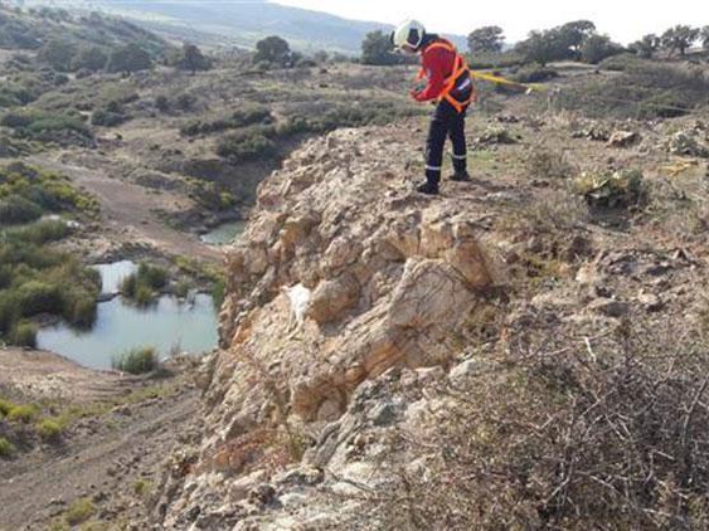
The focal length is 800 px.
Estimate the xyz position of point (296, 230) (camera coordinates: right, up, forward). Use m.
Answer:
(-0.70, 0.42, 9.60)

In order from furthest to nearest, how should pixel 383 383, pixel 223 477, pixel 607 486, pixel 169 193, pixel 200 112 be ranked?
pixel 200 112
pixel 169 193
pixel 223 477
pixel 383 383
pixel 607 486

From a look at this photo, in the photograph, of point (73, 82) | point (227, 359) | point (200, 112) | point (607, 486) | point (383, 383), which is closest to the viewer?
point (607, 486)

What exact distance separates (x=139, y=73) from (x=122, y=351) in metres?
46.6

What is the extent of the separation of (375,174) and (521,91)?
66.3 ft

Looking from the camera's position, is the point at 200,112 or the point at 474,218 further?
the point at 200,112

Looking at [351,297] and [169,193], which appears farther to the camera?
[169,193]

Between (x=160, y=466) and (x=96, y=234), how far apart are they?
771 inches

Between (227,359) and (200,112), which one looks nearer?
(227,359)

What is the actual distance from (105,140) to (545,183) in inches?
1591

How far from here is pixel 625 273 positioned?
234 inches

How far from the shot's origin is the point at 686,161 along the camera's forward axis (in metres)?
9.27

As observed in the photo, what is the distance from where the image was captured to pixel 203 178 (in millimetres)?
39038

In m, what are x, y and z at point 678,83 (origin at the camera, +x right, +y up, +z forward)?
(9.23, 5.19, 22.47)

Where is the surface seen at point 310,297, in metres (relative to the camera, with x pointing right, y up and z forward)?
(-0.44, -0.32, 8.04)

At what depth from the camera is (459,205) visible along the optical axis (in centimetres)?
742

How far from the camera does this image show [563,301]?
5633mm

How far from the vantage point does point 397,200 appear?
802 cm

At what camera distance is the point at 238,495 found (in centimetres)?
510

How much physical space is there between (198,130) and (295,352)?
122 feet

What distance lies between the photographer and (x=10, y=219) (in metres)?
30.0

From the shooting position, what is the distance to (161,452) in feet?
44.7

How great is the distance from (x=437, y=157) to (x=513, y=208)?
101cm
